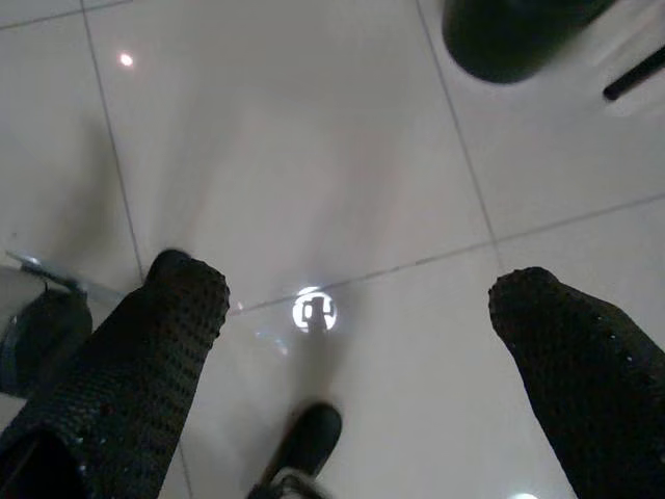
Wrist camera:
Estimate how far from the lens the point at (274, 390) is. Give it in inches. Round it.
24 inches
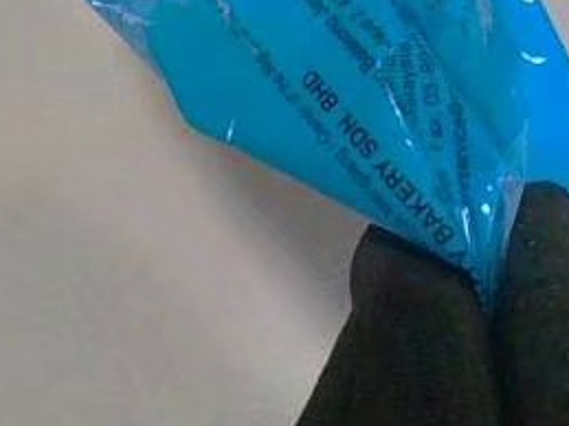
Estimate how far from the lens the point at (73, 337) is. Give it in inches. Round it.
7 inches
